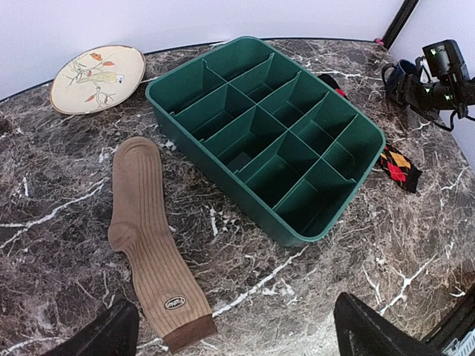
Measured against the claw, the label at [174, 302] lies left.
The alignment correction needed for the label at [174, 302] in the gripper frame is 7.3 centimeters left and 17.0 centimeters down.
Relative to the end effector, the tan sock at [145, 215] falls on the left.
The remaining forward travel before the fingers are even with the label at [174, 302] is 13.6 centimeters.
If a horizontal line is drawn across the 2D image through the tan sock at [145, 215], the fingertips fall below it.
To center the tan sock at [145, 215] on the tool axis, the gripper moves 12.1 centimeters left and 9.4 centimeters down.
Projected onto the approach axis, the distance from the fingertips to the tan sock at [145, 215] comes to 22.1 centimeters.
